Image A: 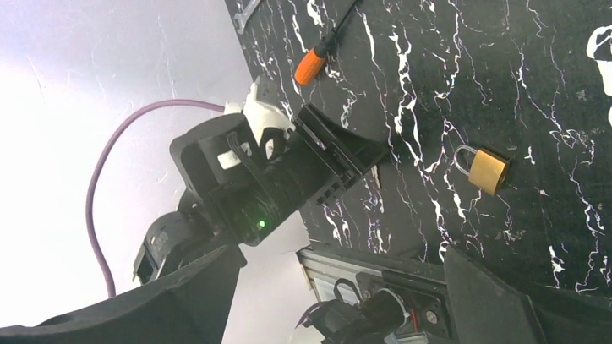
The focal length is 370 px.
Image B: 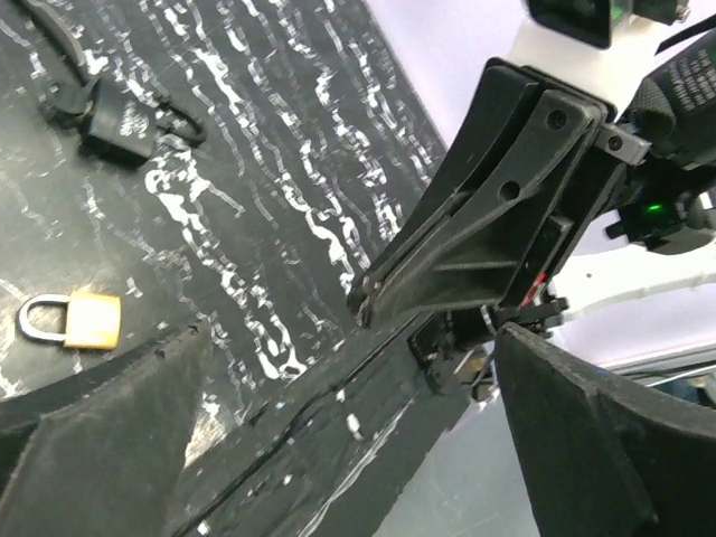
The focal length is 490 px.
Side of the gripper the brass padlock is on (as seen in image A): right
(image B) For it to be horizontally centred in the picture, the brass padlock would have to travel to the right.
